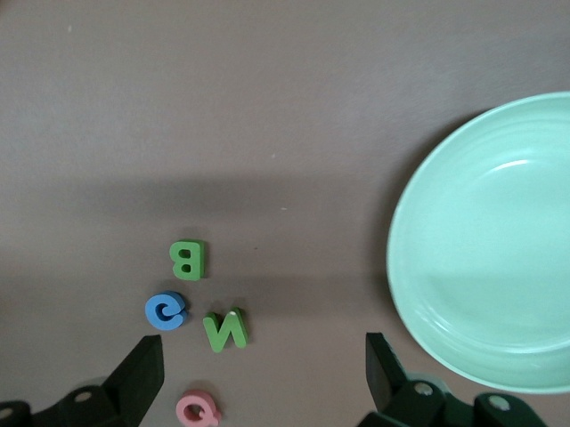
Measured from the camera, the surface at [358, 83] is 9in away.
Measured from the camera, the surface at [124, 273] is 11in away.
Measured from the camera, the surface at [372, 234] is 10in away.
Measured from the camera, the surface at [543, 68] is 9in away.
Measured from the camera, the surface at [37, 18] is 10in away.
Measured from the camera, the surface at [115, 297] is 11in away.
